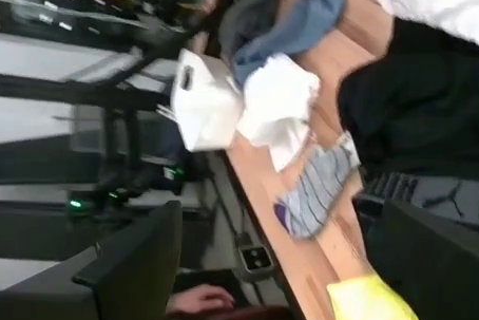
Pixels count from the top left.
If you had to point to where the black garment at [453, 109] is, would you point right or left of centre?
Answer: Right.
If you swept your gaze across the photo from one side edge to the other, which edge, left or right, should you start from to reach the black garment at [453, 109] as late as possible?
Answer: Left.
